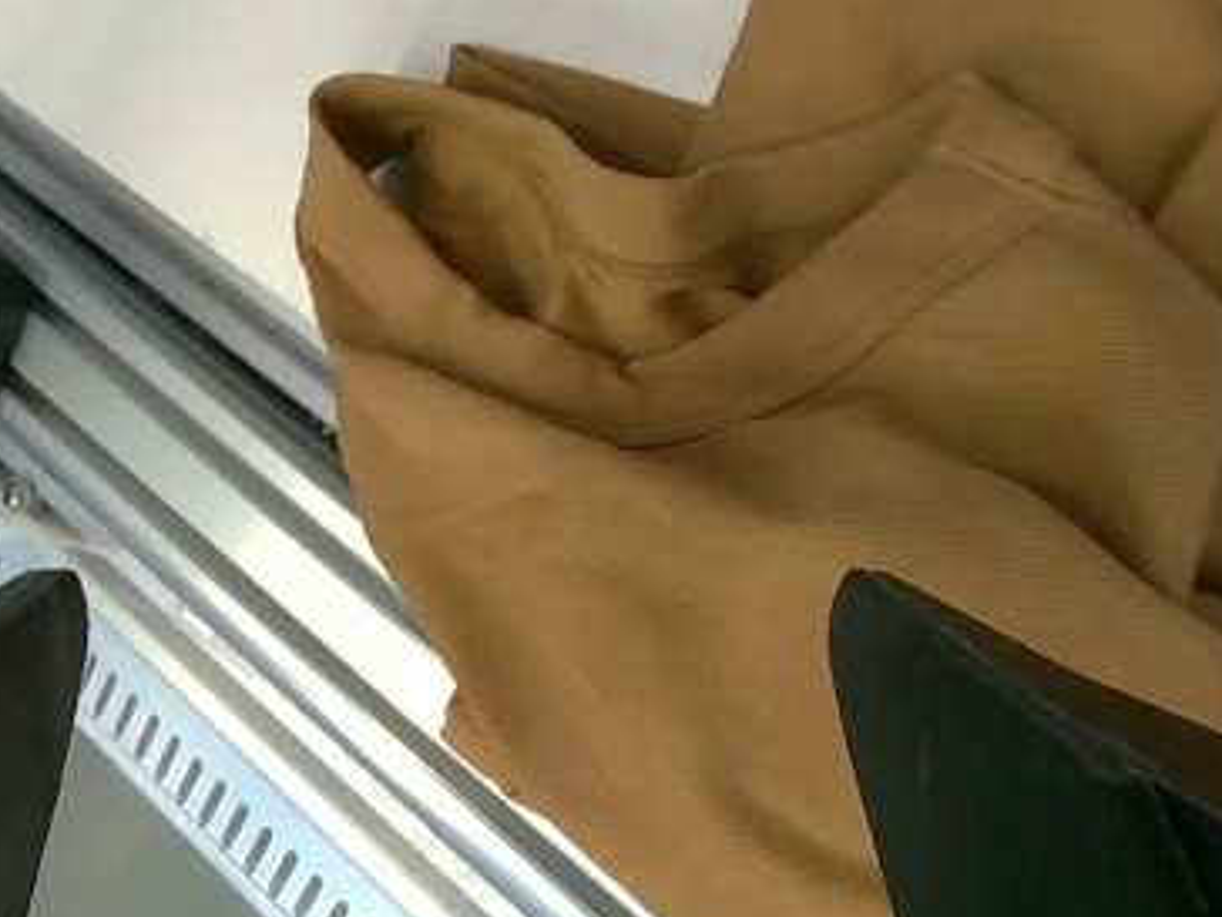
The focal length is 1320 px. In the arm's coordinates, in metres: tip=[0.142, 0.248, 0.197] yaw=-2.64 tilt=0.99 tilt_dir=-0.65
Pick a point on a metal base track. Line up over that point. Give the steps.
Metal base track: pixel (156, 461)
Where the gripper would land: (803, 531)
Gap right in the picture ≈ -0.227 m
Gap up in the picture ≈ 0.012 m
Picture right, in the arm's axes = (cos(yaw), sin(yaw)) = (cos(-2.64), sin(-2.64)) = (-0.877, -0.481)
Picture up, in the arm's axes = (-sin(yaw), cos(yaw)) = (0.481, -0.877)
Move = gap right × picture right + gap up × picture up = -0.227 × (-0.877, -0.481) + 0.012 × (0.481, -0.877) = (0.205, 0.099) m
Goal = tip + move = (0.142, 0.248) + (0.205, 0.099) = (0.347, 0.347) m
Distance to move = √(0.205² + 0.099²) = 0.228 m
Already lined up (within 0.02 m)? 0.228 ≥ 0.02, so no
